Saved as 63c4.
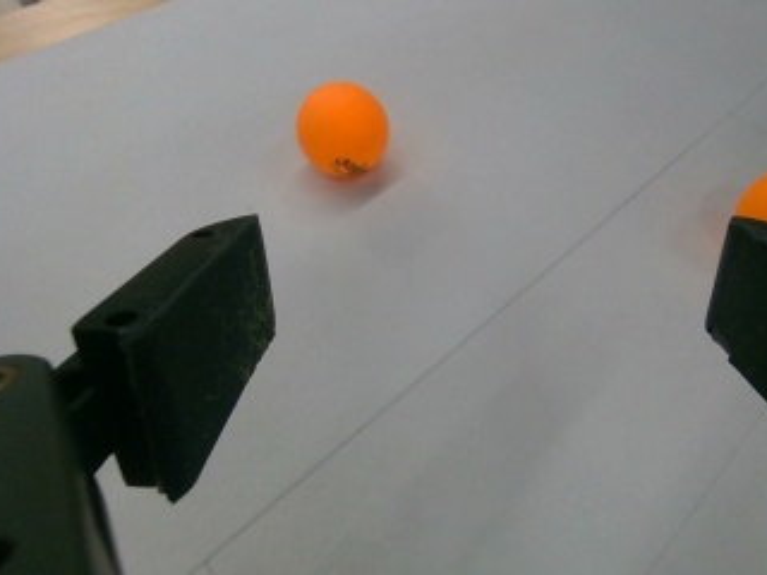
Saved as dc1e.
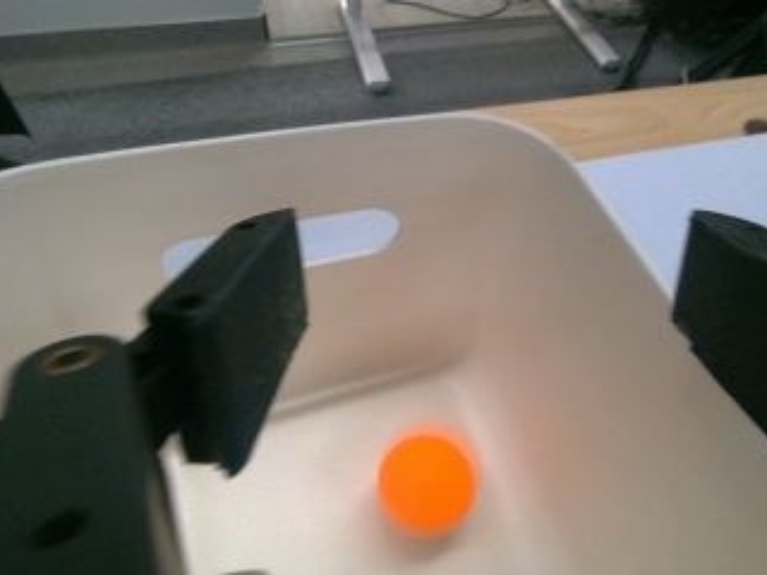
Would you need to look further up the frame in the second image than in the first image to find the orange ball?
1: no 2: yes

1

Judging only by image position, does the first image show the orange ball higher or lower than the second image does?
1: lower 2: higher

2

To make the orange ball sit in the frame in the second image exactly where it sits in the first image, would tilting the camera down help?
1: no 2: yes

2

